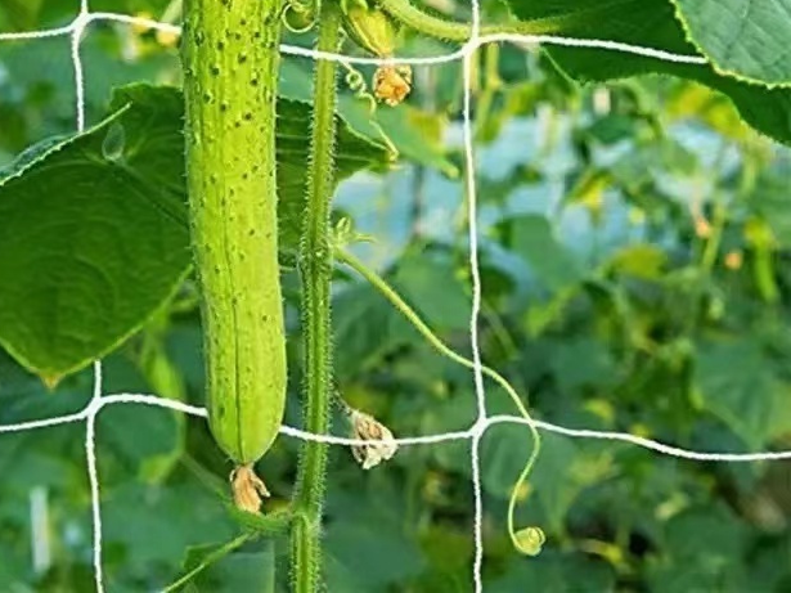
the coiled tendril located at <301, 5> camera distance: 97.0 cm
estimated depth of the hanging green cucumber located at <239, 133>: 91.5 cm
